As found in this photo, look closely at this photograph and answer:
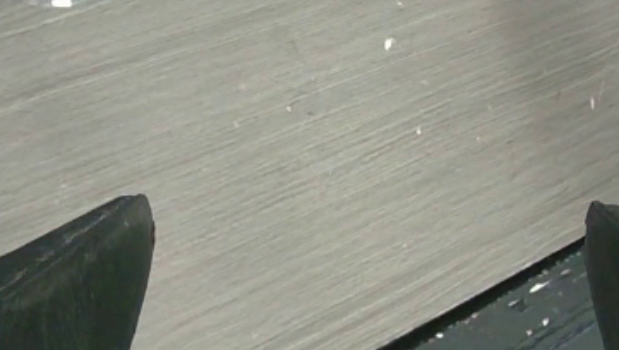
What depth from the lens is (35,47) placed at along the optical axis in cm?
40.2

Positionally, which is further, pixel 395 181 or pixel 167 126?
pixel 395 181

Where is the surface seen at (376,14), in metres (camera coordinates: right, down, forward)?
(0.044, -0.105, 0.478)

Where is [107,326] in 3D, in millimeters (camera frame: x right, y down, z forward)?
(-33, 25, 130)

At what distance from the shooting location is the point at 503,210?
0.532 metres

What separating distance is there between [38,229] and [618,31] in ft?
1.438

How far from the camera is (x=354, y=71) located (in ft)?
1.558

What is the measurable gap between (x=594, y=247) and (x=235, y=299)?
34.1cm

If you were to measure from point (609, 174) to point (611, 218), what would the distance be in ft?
1.566

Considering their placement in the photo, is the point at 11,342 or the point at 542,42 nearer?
the point at 11,342

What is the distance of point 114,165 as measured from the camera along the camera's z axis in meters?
0.424

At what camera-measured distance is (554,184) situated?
21.63 inches

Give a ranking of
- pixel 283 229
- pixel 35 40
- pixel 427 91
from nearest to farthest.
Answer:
pixel 35 40 < pixel 283 229 < pixel 427 91

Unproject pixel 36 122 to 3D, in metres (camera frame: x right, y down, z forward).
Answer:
(-0.144, -0.029, 0.407)

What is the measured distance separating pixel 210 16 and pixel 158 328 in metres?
0.183

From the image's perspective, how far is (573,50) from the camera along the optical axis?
54.4 centimetres

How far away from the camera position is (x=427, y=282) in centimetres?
51.2

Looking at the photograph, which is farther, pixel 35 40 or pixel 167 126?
pixel 167 126

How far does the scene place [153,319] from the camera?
1.450ft

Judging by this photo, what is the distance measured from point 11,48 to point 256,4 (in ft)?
0.451

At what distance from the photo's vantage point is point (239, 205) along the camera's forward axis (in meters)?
0.454

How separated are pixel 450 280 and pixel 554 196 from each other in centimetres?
10.8

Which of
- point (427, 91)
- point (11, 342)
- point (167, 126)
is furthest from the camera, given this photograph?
point (427, 91)
